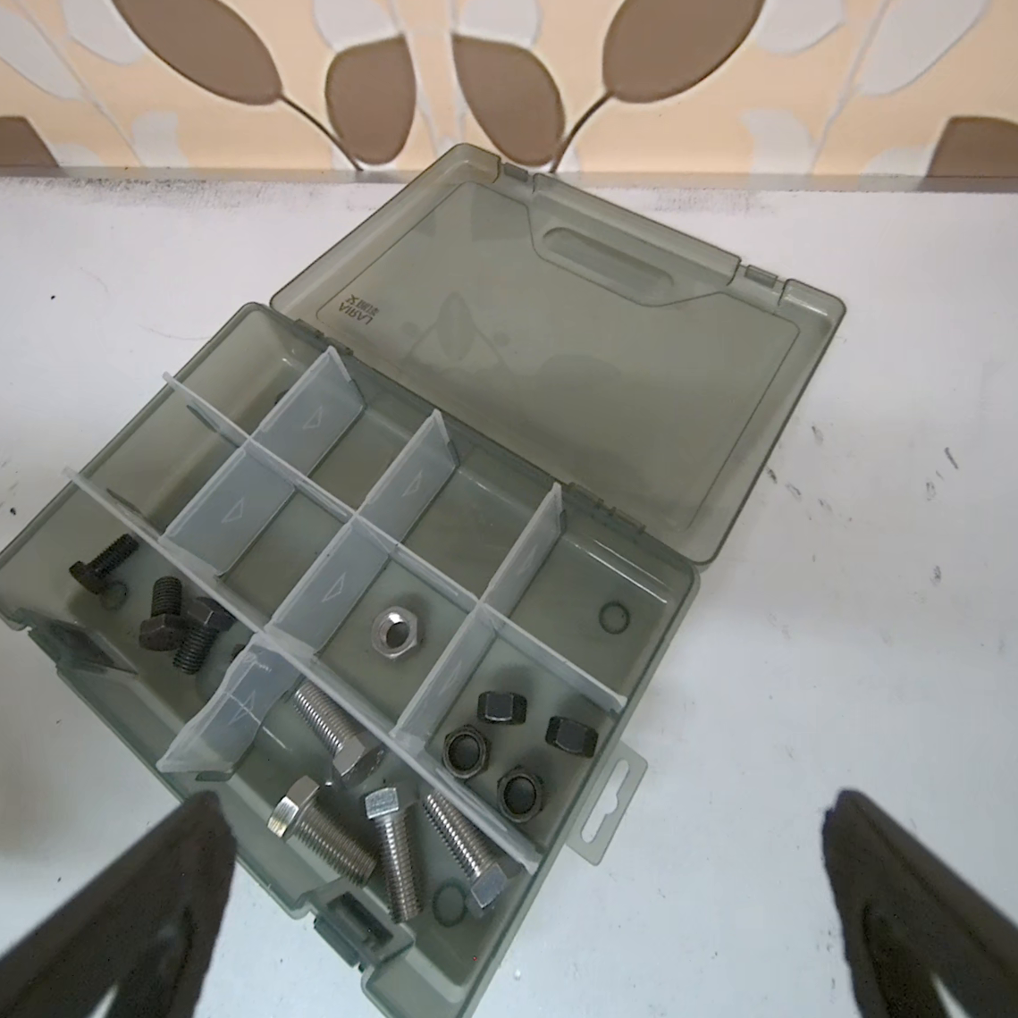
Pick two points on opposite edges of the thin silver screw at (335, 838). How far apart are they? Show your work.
Real span ≈ 4.9 cm
Edges: (282, 798), (374, 867)
Apparent span = √((374 - 282)² + (867 - 798)²) = 115 px
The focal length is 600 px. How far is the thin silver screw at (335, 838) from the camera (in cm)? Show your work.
Depth = focal length · real span / apparent span = 600 · 4.9 / 115 = 25.6 cm
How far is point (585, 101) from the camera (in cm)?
43.2
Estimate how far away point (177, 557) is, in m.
0.284
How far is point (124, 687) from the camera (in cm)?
29.9
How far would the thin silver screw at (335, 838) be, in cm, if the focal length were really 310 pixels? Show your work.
Depth = focal length · real span / apparent span = 310 · 4.9 / 115 = 13.2 cm
